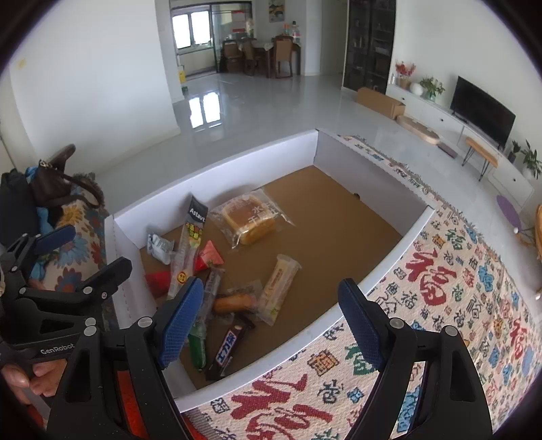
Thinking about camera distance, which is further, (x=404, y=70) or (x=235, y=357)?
(x=404, y=70)

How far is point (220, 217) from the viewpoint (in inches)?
13.96

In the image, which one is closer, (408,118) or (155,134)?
(155,134)

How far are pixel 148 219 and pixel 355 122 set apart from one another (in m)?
2.223

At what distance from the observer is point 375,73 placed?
6.827 feet

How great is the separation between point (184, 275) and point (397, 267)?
35.7 centimetres

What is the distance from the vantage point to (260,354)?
24.5 cm

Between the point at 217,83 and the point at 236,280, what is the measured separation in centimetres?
394.3

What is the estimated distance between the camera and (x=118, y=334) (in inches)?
2.53

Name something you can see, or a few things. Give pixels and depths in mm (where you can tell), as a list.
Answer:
- red pack [158, 281]: 290 mm
- white pouch [160, 247]: 319 mm
- cream wafer bar [279, 288]: 294 mm
- dark chocolate bar [225, 350]: 231 mm
- brown bag [58, 186]
- wrapped cake [249, 220]: 331 mm

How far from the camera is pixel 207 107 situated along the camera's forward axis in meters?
2.279

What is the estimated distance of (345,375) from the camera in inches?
8.63

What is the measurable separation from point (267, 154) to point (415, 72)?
291.4 centimetres

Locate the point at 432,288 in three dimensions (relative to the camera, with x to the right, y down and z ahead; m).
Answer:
(0.304, 0.120, 0.285)

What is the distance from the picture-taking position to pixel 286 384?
0.718ft

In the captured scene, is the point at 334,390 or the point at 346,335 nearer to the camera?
the point at 334,390

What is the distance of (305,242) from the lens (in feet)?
1.183

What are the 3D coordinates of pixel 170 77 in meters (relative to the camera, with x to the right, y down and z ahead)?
(-1.427, -2.147, 2.246)
